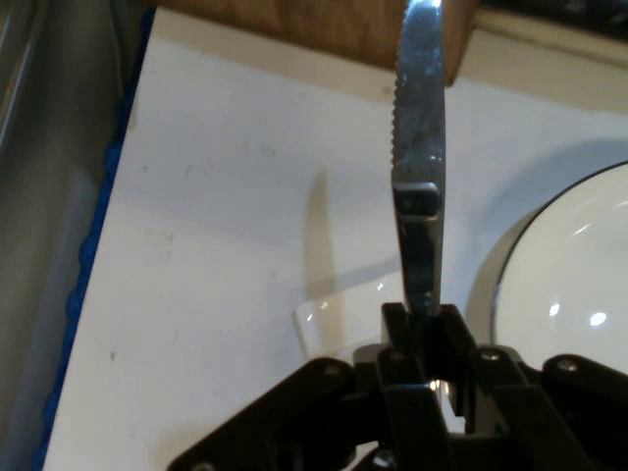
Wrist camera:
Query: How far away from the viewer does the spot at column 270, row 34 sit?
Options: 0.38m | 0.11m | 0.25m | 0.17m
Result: 0.38m
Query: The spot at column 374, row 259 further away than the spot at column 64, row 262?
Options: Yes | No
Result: No
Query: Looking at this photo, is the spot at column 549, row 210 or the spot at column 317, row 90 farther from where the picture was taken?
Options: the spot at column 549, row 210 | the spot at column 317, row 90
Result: the spot at column 317, row 90
